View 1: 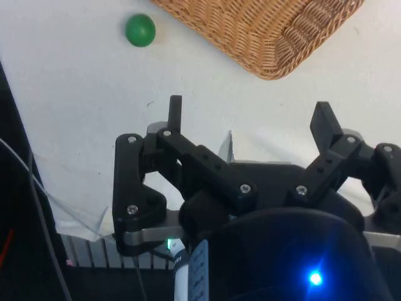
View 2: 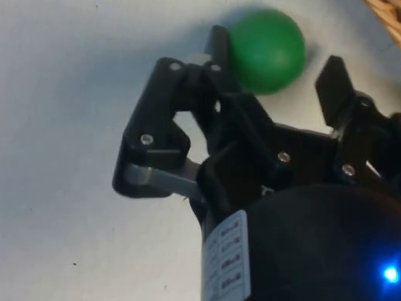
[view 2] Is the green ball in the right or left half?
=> right
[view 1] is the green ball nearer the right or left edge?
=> left
